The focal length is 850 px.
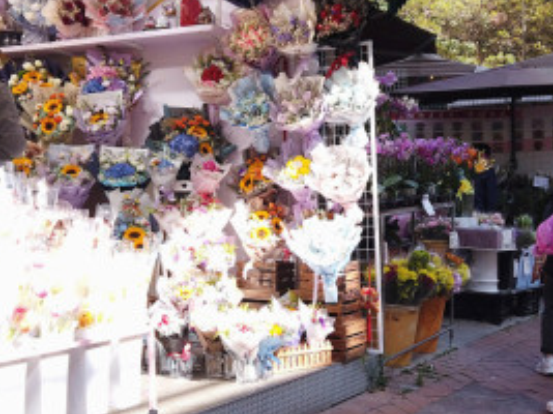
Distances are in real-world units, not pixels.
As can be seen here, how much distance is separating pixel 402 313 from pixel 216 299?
5.39 feet

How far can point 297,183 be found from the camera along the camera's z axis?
539 cm

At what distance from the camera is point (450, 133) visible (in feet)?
45.0

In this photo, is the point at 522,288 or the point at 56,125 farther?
the point at 522,288

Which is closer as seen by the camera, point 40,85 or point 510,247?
point 40,85

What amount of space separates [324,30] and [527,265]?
3.91 metres

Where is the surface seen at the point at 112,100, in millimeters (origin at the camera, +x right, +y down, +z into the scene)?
(-1155, -754, 6044)

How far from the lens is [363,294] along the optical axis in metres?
5.68

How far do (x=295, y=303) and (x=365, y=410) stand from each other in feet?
2.64

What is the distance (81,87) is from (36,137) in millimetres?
507

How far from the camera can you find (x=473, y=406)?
5337mm

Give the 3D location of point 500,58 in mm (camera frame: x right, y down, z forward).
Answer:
(6363, -4208, 24120)

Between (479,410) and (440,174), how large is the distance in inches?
129

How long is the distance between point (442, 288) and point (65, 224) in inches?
129

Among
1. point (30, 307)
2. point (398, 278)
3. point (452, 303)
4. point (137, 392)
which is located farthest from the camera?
point (452, 303)

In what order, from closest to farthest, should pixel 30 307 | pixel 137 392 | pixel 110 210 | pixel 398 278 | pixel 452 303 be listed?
1. pixel 30 307
2. pixel 137 392
3. pixel 110 210
4. pixel 398 278
5. pixel 452 303

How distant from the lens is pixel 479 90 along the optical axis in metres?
9.80

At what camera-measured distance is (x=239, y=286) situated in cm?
575

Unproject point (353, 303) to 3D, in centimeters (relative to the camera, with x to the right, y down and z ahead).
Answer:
(51, 63, 560)

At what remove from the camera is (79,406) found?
13.1 feet

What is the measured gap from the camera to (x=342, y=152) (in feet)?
17.6

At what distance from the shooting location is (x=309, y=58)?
226 inches

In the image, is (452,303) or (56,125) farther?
(452,303)
